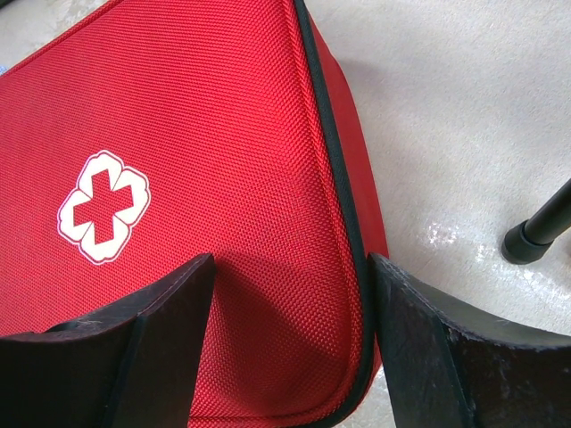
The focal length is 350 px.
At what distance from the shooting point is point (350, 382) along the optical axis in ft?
0.40

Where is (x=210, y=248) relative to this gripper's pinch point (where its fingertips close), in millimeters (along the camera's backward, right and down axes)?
(-1, -34, -6)

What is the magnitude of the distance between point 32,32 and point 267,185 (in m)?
0.42

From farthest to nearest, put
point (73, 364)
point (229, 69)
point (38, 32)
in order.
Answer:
point (38, 32) → point (229, 69) → point (73, 364)

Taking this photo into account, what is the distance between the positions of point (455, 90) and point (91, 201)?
0.21 metres

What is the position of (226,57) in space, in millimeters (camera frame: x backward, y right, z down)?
(-155, -29, -72)

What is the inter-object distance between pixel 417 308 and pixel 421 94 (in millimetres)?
168

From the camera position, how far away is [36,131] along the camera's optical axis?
20.9cm

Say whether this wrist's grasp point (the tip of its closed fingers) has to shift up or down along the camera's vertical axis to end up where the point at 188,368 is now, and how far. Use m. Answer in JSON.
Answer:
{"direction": "down", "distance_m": 0.030}

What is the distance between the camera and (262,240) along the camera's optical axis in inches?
5.50

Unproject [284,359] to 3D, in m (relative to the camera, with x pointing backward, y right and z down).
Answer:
(-0.132, -0.003, 0.053)

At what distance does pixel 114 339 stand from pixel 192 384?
0.06 meters

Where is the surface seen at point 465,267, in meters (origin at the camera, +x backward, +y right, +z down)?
(-0.195, 0.096, 0.027)

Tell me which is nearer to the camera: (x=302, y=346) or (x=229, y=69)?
(x=302, y=346)

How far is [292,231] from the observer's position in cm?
13.4

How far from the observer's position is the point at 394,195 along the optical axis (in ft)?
0.70

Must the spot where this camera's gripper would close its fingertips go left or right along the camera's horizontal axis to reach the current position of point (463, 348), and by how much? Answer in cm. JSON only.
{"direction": "right", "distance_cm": 3.3}

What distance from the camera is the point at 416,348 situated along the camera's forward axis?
0.09 metres

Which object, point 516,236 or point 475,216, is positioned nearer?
point 516,236

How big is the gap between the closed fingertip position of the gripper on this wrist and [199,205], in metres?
0.05

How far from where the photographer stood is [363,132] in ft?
0.74

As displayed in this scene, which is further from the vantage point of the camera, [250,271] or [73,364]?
[250,271]

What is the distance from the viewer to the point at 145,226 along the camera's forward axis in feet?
0.55

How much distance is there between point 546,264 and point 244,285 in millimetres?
156

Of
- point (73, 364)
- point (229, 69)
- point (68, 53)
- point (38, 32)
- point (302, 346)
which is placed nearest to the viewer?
point (73, 364)

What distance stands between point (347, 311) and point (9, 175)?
0.23 metres

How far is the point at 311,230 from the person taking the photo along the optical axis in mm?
131
